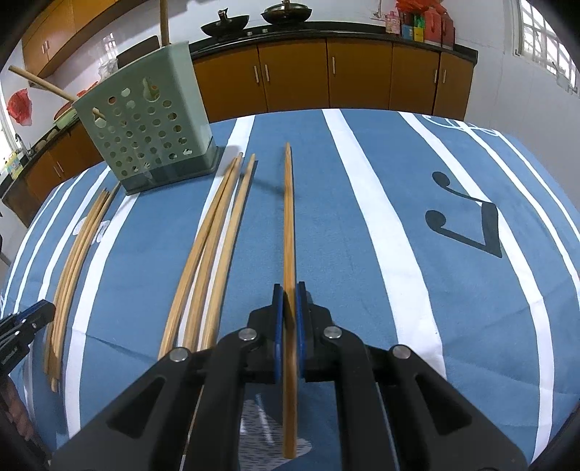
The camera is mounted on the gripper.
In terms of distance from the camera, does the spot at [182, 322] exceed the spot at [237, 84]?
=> No
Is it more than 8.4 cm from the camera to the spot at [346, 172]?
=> Yes
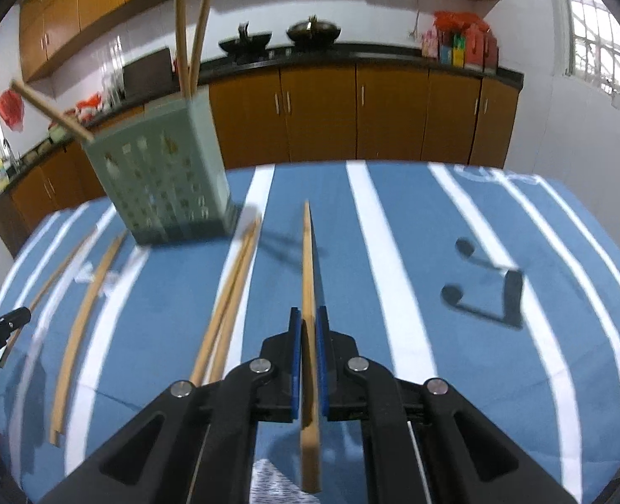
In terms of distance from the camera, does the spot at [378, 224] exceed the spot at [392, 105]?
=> No
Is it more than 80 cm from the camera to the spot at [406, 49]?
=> Yes
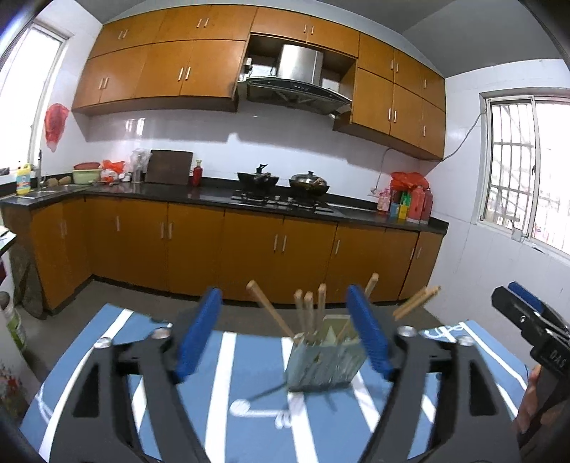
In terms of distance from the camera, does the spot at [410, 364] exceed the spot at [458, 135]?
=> No
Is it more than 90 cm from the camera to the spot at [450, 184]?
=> Yes
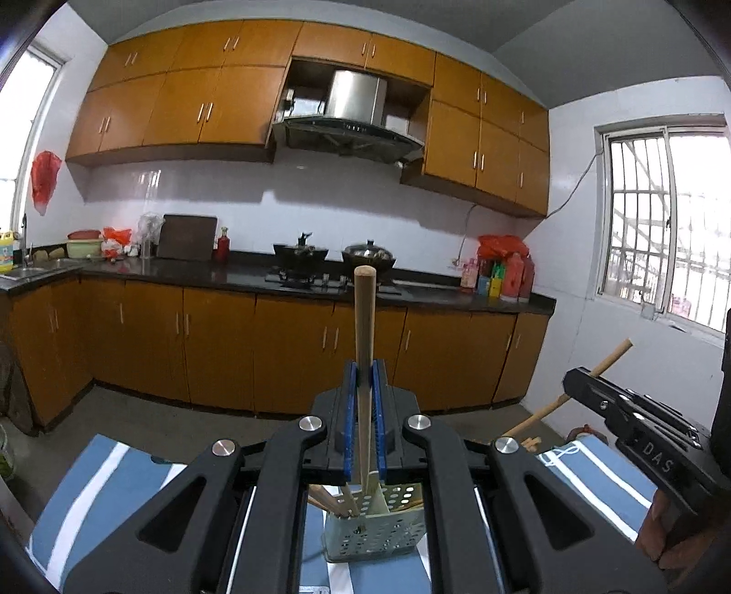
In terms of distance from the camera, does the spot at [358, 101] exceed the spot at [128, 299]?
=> Yes
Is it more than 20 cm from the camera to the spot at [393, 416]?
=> No
